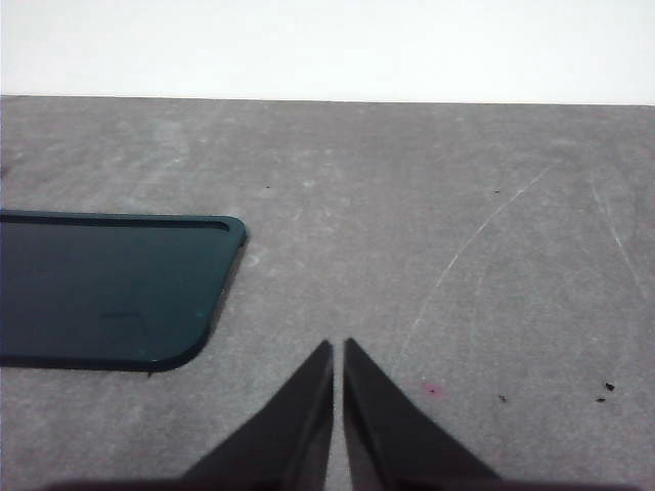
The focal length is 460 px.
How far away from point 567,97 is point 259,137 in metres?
0.444

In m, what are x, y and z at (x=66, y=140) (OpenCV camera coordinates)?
(-0.321, -0.123, 0.552)

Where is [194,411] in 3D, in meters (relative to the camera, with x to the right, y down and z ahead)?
(-0.073, 0.087, 0.241)

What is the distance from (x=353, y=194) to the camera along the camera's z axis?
0.445 metres

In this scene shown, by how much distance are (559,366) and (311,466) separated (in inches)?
8.97

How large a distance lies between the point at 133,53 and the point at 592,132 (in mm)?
630

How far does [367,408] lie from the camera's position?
86 millimetres

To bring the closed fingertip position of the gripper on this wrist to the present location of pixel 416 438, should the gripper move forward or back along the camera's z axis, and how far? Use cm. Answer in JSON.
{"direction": "back", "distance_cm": 4.7}

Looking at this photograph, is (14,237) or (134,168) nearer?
(14,237)

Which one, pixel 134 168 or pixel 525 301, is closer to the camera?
pixel 525 301

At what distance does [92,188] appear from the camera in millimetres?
450

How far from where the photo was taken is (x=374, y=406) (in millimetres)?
86

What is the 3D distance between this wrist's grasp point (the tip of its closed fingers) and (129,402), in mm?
173

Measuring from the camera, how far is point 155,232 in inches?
14.96

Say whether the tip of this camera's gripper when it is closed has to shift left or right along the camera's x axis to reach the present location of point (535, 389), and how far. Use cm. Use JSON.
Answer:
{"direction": "right", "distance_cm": 10.9}

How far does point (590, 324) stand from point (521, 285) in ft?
0.164

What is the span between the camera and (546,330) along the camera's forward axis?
0.292 meters

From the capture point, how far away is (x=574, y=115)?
2.116 feet

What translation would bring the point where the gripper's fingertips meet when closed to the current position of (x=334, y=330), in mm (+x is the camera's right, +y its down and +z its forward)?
(-2, 25, 168)

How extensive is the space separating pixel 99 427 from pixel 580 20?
0.697 meters

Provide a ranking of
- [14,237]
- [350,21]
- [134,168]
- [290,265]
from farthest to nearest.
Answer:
[350,21], [134,168], [14,237], [290,265]

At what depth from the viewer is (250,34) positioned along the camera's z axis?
63.6 cm

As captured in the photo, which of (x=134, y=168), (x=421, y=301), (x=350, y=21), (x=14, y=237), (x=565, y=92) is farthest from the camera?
(x=565, y=92)

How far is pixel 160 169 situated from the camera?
488mm

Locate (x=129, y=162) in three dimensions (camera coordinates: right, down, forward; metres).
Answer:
(-0.224, -0.089, 0.503)

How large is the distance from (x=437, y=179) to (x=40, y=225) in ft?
1.201

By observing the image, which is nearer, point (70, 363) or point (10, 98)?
point (70, 363)
